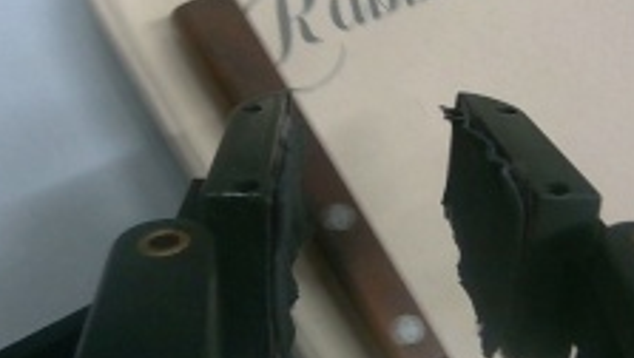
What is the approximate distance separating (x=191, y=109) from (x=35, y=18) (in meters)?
0.043

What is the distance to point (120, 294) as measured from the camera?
2.53 inches

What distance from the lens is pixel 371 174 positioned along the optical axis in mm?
152

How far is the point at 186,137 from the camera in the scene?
0.432 feet

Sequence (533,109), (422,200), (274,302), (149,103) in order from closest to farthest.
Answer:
(274,302) → (149,103) → (422,200) → (533,109)

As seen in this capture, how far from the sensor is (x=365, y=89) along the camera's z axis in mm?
160

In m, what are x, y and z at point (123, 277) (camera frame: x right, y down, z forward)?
(-0.021, 0.010, 0.067)

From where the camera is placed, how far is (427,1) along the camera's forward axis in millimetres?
179

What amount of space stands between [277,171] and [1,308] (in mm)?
70

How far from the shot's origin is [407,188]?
154mm

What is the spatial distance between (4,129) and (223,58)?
50mm

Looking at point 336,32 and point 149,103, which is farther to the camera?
point 336,32

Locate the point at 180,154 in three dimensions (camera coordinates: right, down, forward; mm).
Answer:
(-29, -5, 132)

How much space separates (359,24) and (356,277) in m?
0.072

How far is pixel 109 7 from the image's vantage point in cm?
13.8

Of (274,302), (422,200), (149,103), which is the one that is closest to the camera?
(274,302)

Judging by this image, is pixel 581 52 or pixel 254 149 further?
pixel 581 52

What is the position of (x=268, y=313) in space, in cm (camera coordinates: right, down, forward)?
(-0.6, 1.7, 8.1)

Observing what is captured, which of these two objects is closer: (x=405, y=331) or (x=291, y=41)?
(x=405, y=331)

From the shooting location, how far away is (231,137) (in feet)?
0.289

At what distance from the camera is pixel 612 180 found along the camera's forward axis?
0.582 ft

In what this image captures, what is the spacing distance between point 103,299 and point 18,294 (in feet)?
0.222
